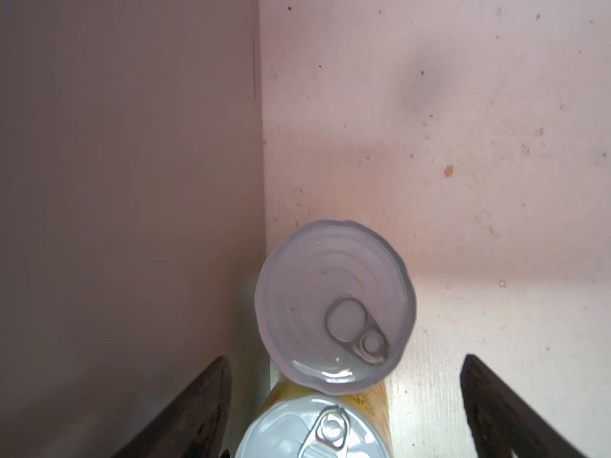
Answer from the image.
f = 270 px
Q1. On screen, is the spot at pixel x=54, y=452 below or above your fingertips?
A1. Below.

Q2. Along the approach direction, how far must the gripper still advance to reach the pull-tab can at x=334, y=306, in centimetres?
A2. 3.2 cm.

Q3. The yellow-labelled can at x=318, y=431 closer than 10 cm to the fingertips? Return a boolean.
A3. True

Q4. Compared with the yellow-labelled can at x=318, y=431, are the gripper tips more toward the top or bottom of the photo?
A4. Top.

